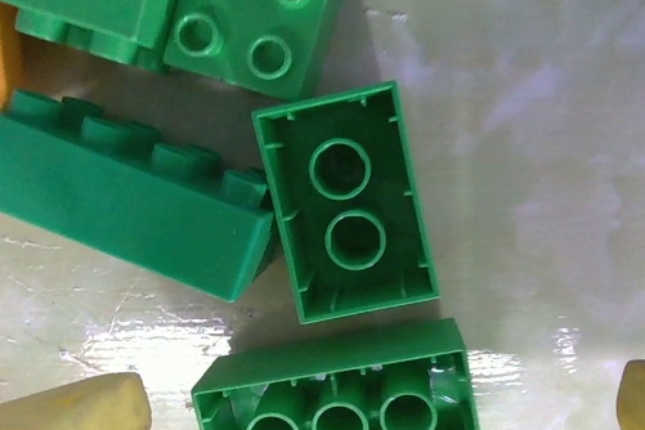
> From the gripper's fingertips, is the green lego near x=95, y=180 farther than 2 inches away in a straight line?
yep
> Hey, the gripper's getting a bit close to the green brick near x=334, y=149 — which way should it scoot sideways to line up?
left
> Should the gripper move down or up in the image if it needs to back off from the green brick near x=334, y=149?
down
